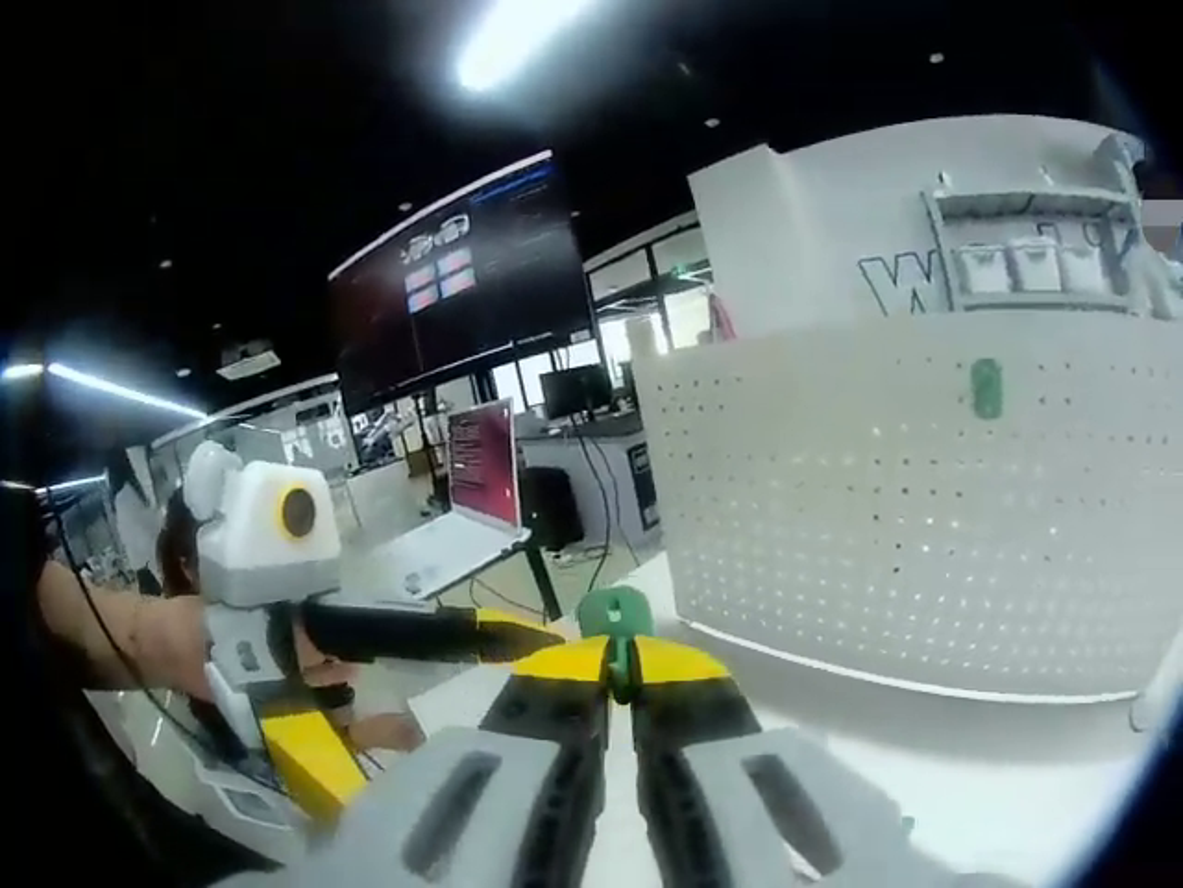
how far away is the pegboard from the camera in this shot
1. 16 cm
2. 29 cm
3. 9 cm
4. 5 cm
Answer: 2.
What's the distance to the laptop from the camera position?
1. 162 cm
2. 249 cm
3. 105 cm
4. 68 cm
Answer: 4.
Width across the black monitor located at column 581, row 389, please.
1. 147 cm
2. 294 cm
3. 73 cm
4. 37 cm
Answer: 4.
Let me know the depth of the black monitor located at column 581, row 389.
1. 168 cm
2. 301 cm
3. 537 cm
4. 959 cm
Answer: 2.
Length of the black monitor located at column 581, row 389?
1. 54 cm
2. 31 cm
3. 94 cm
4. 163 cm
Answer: 1.
